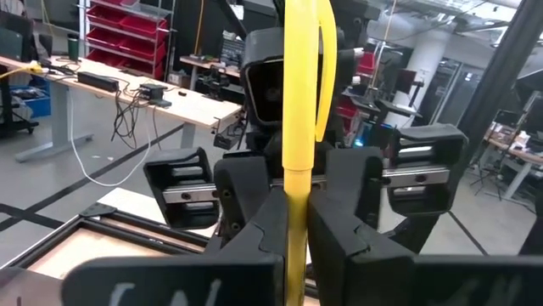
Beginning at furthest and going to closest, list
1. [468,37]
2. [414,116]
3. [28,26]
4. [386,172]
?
[468,37] > [414,116] > [28,26] > [386,172]

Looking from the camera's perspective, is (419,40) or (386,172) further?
(419,40)

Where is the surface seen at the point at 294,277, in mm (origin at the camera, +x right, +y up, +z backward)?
(8, -45, -102)

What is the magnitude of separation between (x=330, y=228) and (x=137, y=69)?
529.3cm

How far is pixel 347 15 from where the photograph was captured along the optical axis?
0.184m

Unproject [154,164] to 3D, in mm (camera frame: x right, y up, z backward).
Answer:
(-70, -5, -162)

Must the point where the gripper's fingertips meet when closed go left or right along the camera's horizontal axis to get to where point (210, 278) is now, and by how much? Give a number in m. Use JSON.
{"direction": "left", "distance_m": 0.018}

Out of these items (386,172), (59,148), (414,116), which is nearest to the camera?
(386,172)

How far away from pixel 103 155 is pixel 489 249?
154.46 inches

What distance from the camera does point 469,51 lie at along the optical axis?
4328 millimetres

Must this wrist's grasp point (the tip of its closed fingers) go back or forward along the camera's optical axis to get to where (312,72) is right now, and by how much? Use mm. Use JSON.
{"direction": "back", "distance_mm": 25}

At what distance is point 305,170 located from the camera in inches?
3.65

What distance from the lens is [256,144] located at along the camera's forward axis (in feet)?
0.556

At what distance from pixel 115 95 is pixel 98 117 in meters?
1.777

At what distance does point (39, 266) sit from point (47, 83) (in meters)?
3.114

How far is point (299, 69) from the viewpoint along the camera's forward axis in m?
0.083

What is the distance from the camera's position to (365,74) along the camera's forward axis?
426.0cm

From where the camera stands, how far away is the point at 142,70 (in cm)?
460.6

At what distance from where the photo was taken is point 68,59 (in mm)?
2307

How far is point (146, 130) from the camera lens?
318.5 centimetres

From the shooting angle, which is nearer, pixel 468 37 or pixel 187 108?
pixel 187 108

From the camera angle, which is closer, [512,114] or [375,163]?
[375,163]

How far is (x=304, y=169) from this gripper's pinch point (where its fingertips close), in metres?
0.022

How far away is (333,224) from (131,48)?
5368 millimetres

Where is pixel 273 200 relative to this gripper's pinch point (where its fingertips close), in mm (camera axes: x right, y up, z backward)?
(-10, 4, 17)

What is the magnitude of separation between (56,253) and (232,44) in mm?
4501

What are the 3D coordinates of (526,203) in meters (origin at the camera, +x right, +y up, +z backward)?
(3.959, -0.749, -4.261)
